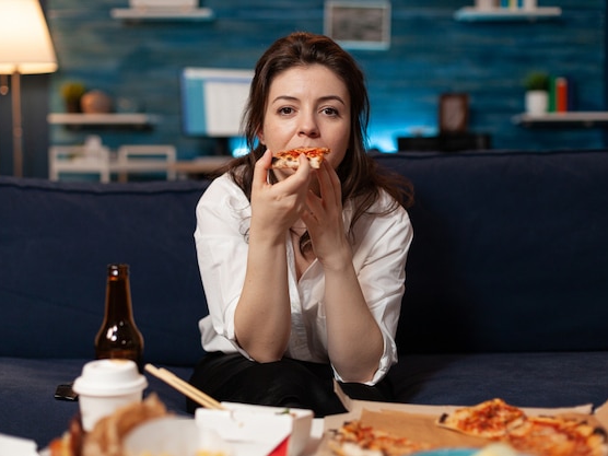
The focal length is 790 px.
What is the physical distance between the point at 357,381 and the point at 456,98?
457 cm

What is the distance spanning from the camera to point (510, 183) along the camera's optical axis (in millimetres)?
2084

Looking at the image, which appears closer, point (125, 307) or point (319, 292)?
point (125, 307)

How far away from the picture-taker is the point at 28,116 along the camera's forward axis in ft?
19.4

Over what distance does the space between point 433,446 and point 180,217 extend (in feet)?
4.05

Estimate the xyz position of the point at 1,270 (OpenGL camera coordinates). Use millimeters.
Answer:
(-779, -110, -2034)

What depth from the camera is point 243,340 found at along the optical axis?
1555mm

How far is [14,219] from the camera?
2.06 m

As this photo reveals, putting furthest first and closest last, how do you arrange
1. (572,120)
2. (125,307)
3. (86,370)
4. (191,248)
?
(572,120) → (191,248) → (125,307) → (86,370)

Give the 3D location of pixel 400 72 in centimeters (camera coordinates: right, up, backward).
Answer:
(74, 118, -602)

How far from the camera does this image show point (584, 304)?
81.2 inches

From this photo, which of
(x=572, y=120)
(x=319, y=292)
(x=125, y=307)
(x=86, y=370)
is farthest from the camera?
(x=572, y=120)

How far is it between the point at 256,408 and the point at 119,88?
529 centimetres

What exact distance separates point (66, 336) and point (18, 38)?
3.03 m

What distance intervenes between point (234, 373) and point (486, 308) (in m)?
0.82

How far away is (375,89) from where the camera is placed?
19.7 feet

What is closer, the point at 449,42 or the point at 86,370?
the point at 86,370

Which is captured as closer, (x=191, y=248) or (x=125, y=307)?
(x=125, y=307)

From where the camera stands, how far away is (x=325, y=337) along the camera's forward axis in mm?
1699

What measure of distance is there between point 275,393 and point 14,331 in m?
0.98

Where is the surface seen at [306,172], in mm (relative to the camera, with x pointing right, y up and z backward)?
(5, 101, -1430)

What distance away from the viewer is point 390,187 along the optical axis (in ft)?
6.14

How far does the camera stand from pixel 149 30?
594 centimetres
